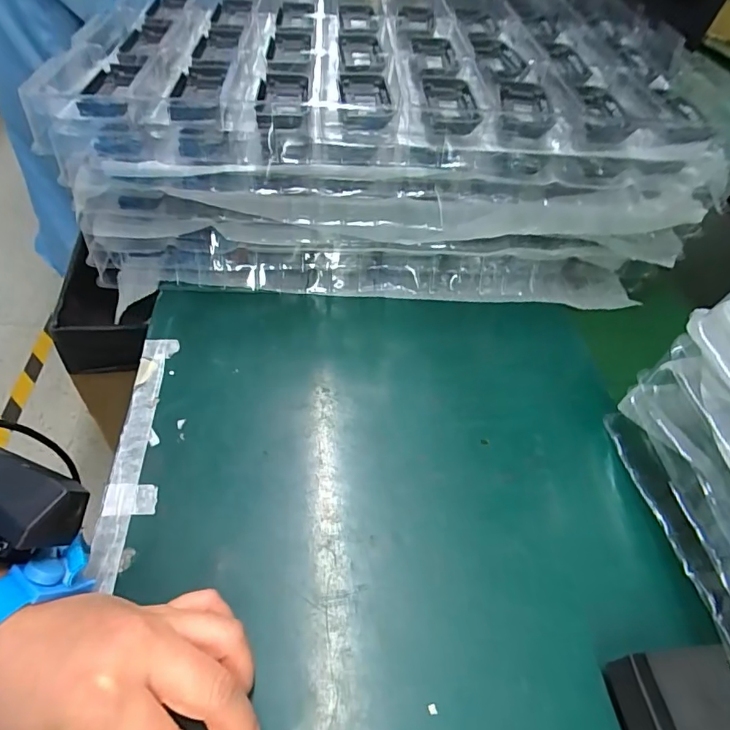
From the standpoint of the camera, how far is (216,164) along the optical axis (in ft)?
1.168

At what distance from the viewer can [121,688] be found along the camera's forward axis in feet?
0.556

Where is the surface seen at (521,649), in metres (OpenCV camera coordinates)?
(0.082, 0.149, 0.243)

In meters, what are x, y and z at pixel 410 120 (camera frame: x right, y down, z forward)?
(0.032, -0.174, 0.352)

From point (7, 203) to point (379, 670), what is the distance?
1985mm

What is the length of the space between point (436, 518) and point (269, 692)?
0.132 m

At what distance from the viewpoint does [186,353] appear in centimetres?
36.9

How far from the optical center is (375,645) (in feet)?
0.786

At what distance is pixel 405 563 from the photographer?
0.270 metres

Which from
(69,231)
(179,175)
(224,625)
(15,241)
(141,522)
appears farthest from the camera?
(15,241)

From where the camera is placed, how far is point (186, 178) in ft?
1.189

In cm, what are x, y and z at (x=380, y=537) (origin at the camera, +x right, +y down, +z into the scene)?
(0.9, 10.4, 28.0)

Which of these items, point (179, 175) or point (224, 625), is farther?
point (179, 175)

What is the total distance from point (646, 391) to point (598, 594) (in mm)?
134

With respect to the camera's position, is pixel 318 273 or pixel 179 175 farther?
pixel 318 273

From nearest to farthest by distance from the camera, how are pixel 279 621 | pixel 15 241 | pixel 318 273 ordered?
pixel 279 621, pixel 318 273, pixel 15 241

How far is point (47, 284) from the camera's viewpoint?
160.1 centimetres

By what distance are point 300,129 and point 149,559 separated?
0.295 meters

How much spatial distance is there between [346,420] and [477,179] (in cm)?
20.7

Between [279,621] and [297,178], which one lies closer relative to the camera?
[279,621]

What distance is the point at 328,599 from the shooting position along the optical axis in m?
0.254

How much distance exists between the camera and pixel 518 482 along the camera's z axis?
31.7 centimetres

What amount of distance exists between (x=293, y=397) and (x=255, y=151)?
18.2 cm
